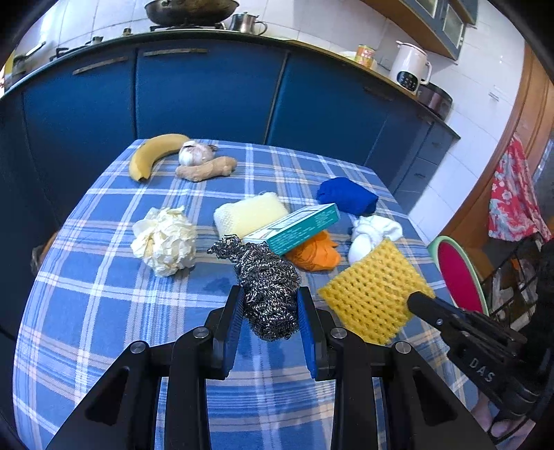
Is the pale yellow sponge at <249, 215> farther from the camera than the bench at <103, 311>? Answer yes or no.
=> Yes
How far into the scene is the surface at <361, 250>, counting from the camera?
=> 9 in from the camera.
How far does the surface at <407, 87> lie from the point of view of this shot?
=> I'd say 26 in.
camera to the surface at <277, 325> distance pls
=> It's about 4 in away.
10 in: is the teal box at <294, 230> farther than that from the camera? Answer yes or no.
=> No
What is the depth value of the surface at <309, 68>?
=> Looks like 18 in.
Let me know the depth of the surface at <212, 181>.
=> Its depth is about 11 in.
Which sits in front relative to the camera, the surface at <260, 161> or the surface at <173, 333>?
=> That would be the surface at <173, 333>.
